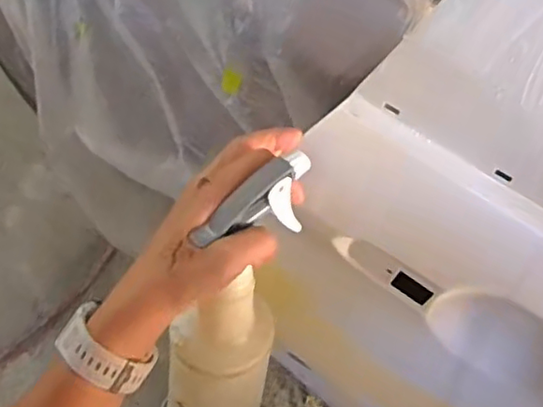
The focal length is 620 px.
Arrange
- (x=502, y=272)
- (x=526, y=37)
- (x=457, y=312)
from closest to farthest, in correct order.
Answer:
1. (x=526, y=37)
2. (x=502, y=272)
3. (x=457, y=312)

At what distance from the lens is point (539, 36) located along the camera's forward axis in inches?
14.08

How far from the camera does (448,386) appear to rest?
584mm

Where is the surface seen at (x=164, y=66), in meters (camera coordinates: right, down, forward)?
(-0.120, -0.154, 0.684)

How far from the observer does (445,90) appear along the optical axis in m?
0.421

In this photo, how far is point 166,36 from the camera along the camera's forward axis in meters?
0.670

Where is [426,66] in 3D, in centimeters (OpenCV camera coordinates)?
(10.8, -9.5, 41.6)

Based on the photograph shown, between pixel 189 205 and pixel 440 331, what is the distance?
256 mm

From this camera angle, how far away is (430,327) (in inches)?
21.25

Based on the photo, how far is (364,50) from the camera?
522 mm

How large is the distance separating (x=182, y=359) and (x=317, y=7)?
1.033 feet

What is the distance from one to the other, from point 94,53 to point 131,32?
89mm

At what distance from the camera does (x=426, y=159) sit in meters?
0.463

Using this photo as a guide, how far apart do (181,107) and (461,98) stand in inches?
14.54

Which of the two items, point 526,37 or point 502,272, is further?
point 502,272

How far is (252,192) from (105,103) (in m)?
0.430

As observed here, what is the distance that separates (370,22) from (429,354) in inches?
11.99

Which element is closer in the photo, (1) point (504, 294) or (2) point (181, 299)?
(2) point (181, 299)

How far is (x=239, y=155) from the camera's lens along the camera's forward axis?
453mm

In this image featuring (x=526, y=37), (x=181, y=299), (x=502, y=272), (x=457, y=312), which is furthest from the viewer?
(x=457, y=312)

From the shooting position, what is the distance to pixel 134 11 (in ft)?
2.204

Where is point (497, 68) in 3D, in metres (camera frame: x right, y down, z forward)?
(0.147, -0.087, 0.387)
